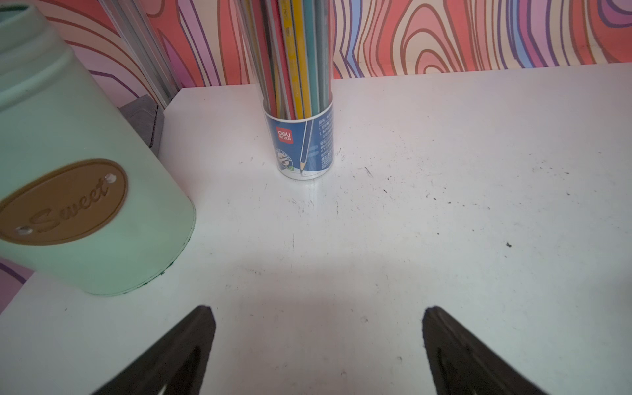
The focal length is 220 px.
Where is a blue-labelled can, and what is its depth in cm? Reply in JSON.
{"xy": [301, 137], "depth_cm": 19.2}
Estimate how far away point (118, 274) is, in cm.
15.6
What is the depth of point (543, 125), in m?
0.27
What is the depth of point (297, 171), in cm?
22.5
